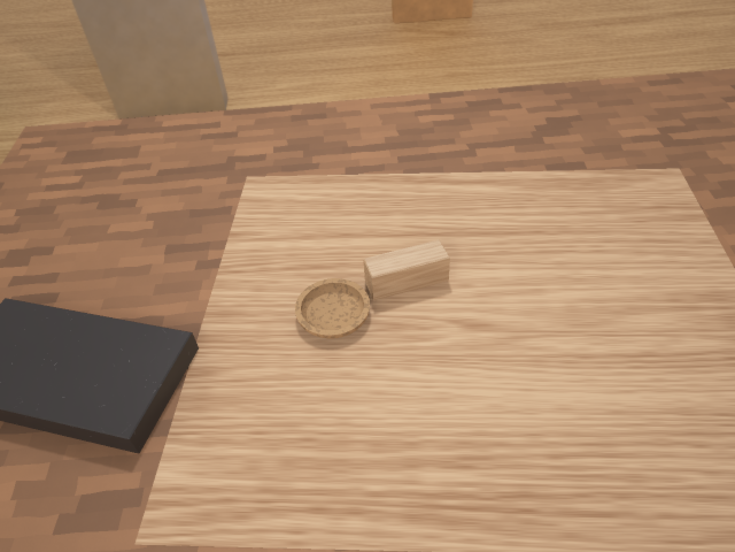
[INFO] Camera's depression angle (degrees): 46
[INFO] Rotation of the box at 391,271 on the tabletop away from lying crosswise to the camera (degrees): 17
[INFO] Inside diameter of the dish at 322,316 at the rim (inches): 1.8
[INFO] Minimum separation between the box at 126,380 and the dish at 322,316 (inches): 2.8
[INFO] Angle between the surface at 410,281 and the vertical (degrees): 0
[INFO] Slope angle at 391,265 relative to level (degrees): 1
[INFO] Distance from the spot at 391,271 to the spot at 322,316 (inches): 2.3
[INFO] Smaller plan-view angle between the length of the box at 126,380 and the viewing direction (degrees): 72
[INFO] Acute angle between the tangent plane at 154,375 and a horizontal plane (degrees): 0
